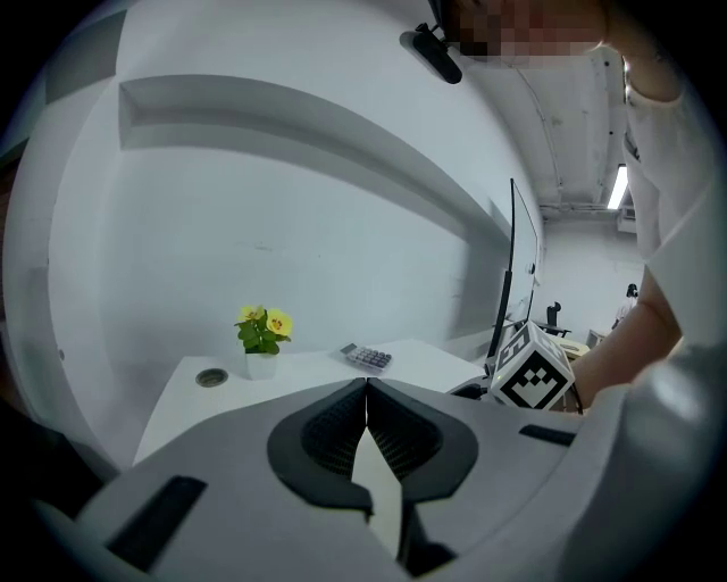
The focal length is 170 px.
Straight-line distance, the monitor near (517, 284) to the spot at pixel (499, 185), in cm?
76.1 centimetres
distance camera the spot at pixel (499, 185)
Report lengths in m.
0.977 metres
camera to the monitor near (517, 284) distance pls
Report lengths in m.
0.898 metres
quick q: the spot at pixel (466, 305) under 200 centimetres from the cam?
yes
